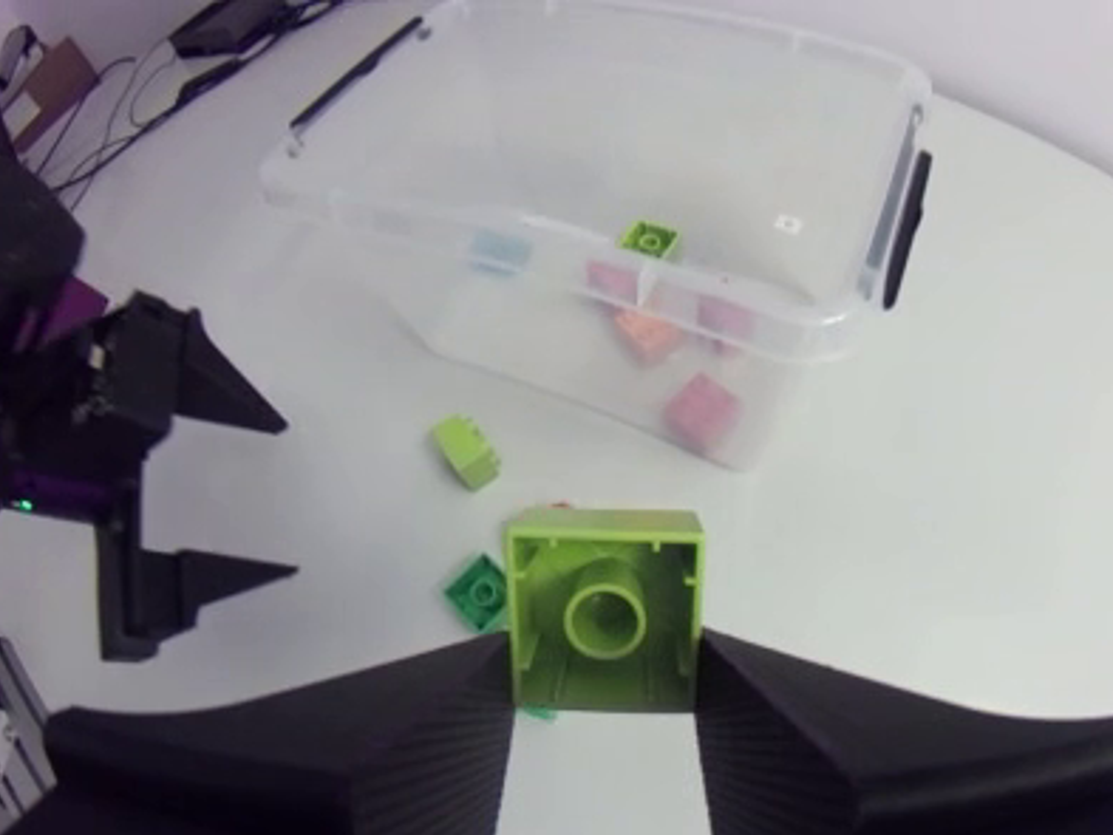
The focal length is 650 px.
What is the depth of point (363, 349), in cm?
42.0
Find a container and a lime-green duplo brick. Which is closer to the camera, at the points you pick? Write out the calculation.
Container: at (615, 174), depth ≈ 38.2 cm
Lime-green duplo brick: at (601, 564), depth ≈ 10.1 cm
Depths: 10.1 < 38.2
Closer: lime-green duplo brick
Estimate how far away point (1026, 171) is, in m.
0.432
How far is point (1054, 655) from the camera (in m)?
0.290
